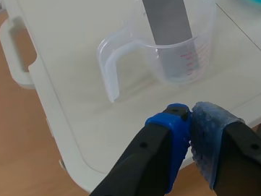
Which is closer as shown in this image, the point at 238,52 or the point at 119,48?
the point at 119,48

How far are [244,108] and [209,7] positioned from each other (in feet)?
0.390

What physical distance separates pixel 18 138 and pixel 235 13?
47.4cm

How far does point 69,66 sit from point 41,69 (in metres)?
0.038

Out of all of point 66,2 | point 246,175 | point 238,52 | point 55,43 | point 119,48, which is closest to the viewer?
point 246,175

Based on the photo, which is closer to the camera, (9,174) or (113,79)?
(113,79)

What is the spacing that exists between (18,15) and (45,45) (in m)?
0.083

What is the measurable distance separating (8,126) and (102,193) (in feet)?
1.980

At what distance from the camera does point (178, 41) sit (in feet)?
1.070

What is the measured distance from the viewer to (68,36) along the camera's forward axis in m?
0.418

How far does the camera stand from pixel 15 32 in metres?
0.460

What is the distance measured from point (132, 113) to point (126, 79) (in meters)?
0.050

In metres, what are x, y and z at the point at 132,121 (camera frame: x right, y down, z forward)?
(0.003, 0.028, 0.332)

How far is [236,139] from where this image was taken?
0.090 m

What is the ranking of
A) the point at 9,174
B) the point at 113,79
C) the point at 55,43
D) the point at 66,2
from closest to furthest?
the point at 113,79, the point at 55,43, the point at 66,2, the point at 9,174

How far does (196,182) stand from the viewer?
47.8 centimetres

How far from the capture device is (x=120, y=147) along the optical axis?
1.047ft

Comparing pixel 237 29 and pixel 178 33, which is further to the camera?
pixel 237 29

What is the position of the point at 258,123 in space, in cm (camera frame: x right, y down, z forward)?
(14.6, 2.9, 30.9)

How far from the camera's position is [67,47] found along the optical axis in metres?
0.407

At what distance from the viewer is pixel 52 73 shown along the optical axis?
1.273 ft

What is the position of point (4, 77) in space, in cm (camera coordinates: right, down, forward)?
(-28.6, -4.6, 68.8)

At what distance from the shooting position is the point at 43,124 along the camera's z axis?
605 mm
